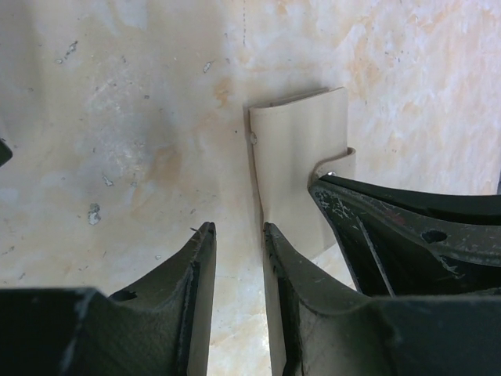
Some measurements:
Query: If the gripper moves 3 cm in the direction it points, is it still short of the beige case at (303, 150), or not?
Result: Yes
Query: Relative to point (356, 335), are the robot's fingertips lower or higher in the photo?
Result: Higher
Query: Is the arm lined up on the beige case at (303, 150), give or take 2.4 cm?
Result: No
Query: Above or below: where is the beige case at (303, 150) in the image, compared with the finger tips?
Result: Above
